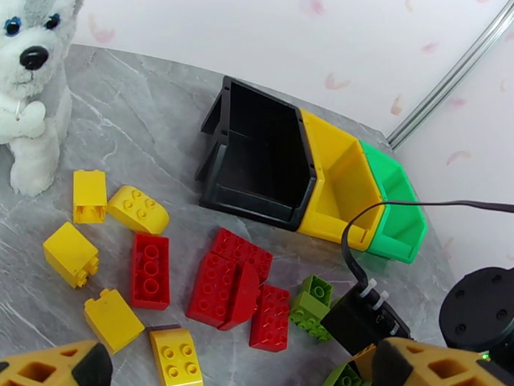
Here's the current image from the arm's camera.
Q1. Which object has the smaller distance to the gripper's fingertips, the red lego at (150, 263) or the yellow bin at (345, 188)?
A1. red lego

Q2. The black bin at (257, 172) or the green brick at (321, 289): which is closer to the fingertips of the gripper?
A2. green brick

